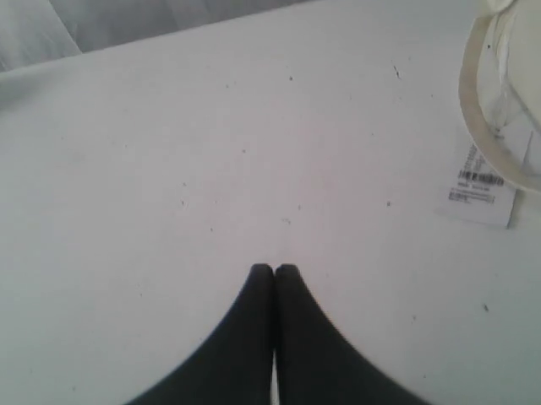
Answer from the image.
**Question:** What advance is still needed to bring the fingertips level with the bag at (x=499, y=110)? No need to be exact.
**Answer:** 21 cm

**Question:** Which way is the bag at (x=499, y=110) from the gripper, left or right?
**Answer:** Right

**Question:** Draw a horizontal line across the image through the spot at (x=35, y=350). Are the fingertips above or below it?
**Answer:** Above

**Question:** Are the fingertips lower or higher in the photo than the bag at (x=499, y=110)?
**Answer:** Lower

